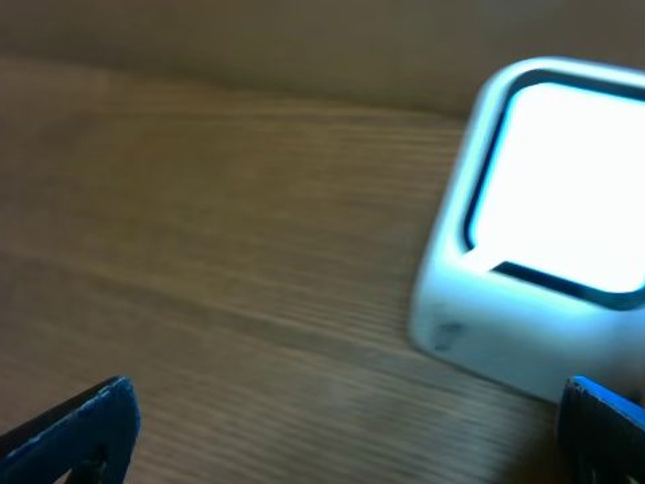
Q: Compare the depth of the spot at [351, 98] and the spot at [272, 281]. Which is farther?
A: The spot at [351, 98].
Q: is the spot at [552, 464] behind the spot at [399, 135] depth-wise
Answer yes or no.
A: No.
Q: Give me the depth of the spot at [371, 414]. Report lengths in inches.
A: Roughly 8 in.
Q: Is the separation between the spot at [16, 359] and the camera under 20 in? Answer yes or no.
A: Yes.
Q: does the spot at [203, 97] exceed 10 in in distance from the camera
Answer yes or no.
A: Yes.
